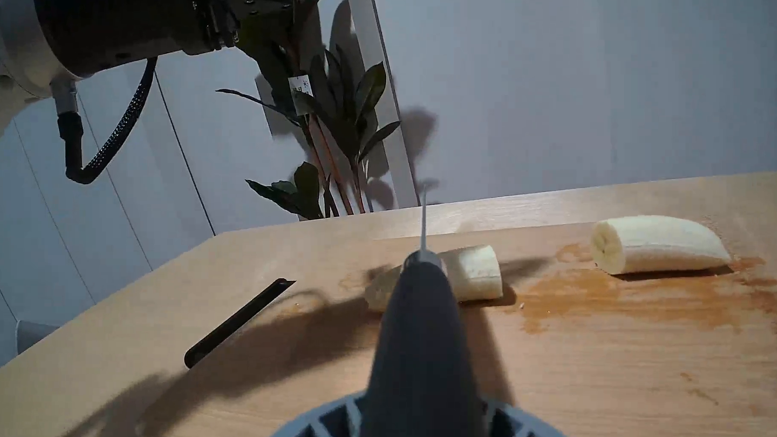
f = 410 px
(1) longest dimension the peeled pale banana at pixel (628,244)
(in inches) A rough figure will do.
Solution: About 3 in, I think.
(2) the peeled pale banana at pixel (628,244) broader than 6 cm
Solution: no
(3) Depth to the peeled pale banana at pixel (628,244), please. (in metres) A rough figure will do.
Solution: It's about 0.22 m away.
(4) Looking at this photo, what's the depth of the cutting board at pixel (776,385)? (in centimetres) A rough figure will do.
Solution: 14 cm or so.
